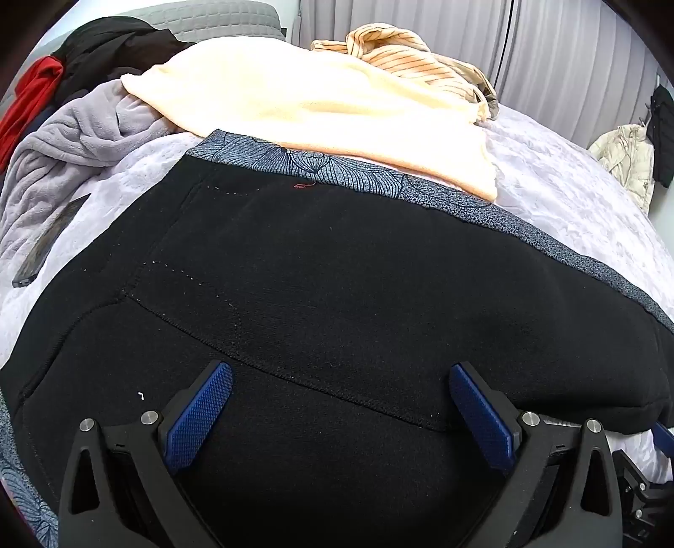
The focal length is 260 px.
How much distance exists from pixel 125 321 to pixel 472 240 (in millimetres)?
221

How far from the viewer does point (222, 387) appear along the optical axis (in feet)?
0.304

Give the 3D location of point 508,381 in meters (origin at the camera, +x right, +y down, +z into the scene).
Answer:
(0.082, 0.046, 0.101)

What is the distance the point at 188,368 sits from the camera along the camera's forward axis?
0.335 ft

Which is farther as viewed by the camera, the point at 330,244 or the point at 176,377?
the point at 330,244

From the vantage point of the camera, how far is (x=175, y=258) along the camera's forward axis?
0.137 meters

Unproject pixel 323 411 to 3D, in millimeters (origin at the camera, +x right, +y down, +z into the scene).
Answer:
(-6, 50, 97)

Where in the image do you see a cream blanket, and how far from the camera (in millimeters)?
(303, 106), 289 millimeters

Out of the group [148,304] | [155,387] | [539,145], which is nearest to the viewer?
[155,387]

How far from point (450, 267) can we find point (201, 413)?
14.2 cm

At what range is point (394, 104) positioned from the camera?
11.78 inches

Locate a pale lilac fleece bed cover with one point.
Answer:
[560, 198]

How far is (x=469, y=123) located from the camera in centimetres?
34.2

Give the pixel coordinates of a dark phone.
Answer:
[46,245]

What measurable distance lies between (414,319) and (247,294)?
8.4 centimetres

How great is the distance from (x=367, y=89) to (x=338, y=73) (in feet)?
0.212

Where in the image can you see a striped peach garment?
(405,55)

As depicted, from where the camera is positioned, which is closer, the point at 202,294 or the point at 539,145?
the point at 202,294

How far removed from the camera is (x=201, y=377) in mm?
86

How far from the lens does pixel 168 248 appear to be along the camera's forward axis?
0.141 meters

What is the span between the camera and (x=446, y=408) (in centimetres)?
9.6
